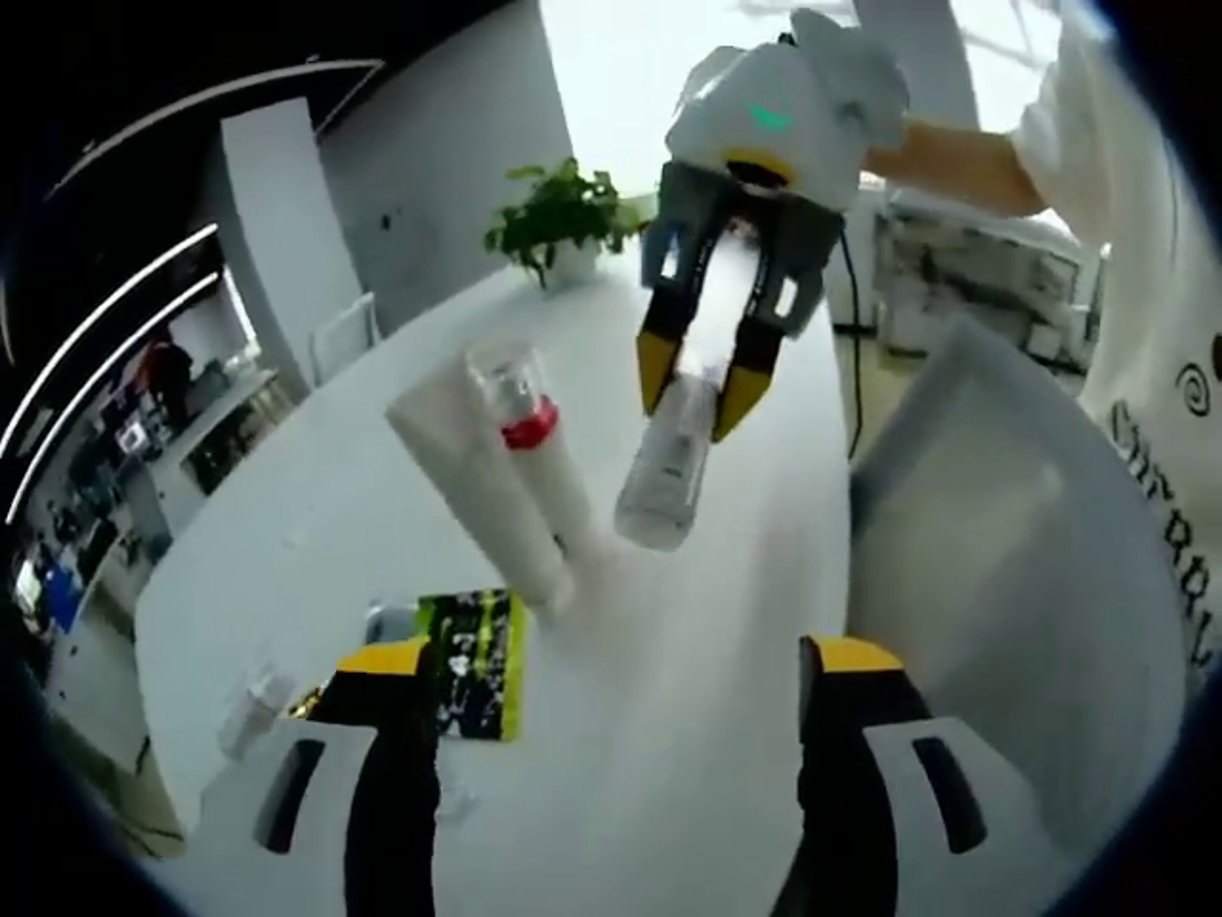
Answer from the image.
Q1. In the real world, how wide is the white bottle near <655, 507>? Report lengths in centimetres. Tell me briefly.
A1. About 2.7 centimetres, judging by the image.

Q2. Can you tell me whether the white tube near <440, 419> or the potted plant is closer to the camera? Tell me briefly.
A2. The white tube.

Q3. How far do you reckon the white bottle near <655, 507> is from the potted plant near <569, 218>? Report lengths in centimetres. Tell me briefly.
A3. 91.0 centimetres

